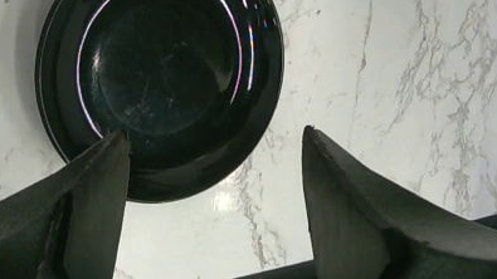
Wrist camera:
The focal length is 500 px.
<question>Compared with the jaws, is the glossy black plate at pixel (160, 60) on the left or the right?</question>
<answer>left</answer>
<question>How far forward along the tool axis does the glossy black plate at pixel (160, 60) sit relative to the gripper's fingertips, in metres?</question>
<answer>0.108</answer>
